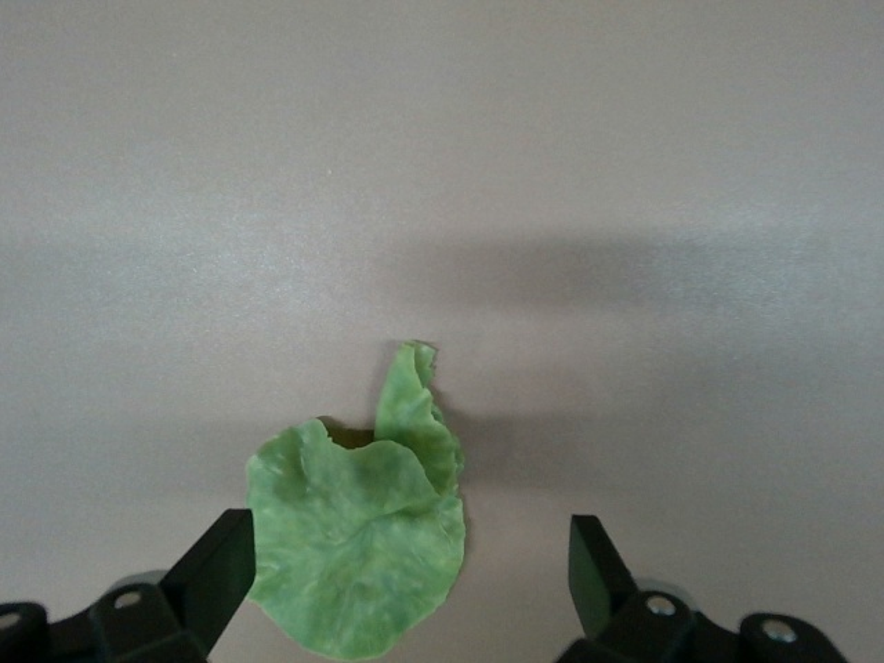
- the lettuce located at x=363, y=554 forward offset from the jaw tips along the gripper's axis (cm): 8.0
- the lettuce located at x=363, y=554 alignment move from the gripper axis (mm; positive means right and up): [-28, -46]
